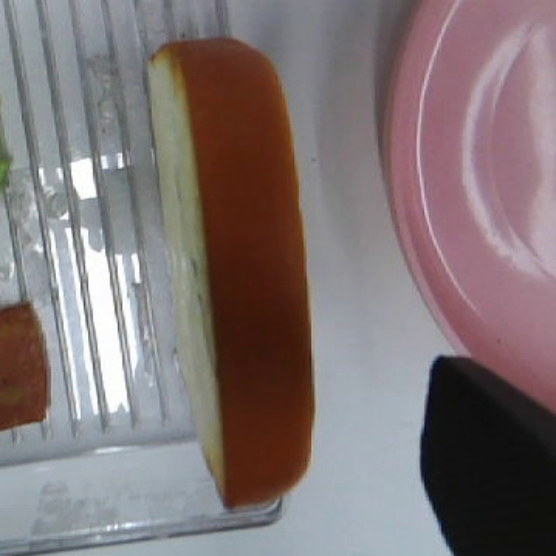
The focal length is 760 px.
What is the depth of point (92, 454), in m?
0.284
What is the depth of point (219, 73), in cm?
14.4
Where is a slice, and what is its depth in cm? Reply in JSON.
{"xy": [228, 181], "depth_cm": 13.5}
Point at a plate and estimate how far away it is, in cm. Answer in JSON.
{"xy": [535, 120], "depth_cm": 26.6}
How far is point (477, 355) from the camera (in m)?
0.262
